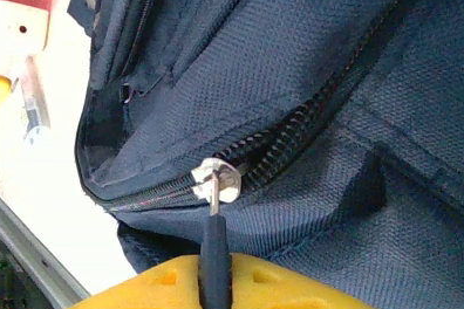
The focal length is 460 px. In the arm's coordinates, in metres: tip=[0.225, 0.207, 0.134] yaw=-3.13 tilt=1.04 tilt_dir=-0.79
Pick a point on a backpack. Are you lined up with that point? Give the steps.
Backpack: pixel (368, 151)
Where the gripper would land if lowered vertically: (325, 264)
Offset right in the image ≈ 0.016 m
Offset up in the image ≈ 0.027 m
Image right, in the arm's axes = (cos(yaw), sin(yaw)) = (cos(-3.13), sin(-3.13)) = (-1.000, -0.012)
Image up, in the arm's axes = (-sin(yaw), cos(yaw)) = (0.012, -1.000)
Move = offset right × image right + offset up × image up = 0.016 × (-1.000, -0.012) + 0.027 × (0.012, -1.000) = (-0.016, -0.027) m
Goal = tip + move = (0.225, 0.207) + (-0.016, -0.027) = (0.209, 0.180) m
Distance to move = √((-0.016)² + (-0.027)²) = 0.031 m
Lined up (within 0.02 m)? 0.031 ≥ 0.02, so no
